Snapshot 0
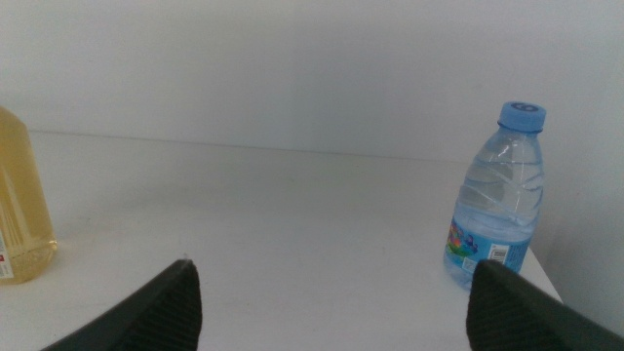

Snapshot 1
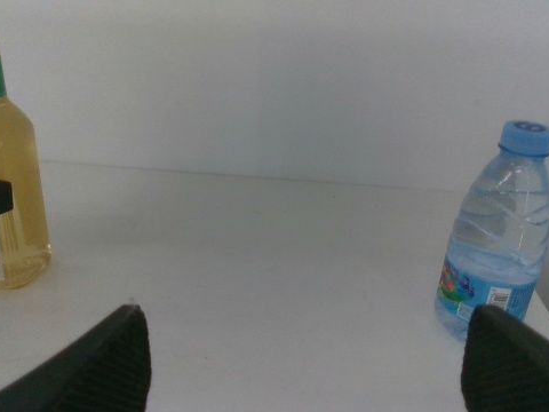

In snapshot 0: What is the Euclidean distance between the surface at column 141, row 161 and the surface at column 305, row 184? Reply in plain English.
22.4 cm or so.
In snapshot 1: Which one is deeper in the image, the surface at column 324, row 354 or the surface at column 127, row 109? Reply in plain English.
It would be the surface at column 127, row 109.
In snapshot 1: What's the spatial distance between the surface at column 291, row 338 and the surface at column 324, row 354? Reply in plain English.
They're about 2.8 cm apart.
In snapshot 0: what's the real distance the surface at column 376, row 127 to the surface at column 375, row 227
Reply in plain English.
The distance is about 18.9 cm.
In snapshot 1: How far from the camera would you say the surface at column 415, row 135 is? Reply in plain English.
Roughly 61.3 cm.
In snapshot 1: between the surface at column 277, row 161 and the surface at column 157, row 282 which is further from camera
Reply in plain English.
The surface at column 277, row 161 is the more distant one.
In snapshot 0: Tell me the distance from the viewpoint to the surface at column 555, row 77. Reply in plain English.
Estimated at 58.0 cm.
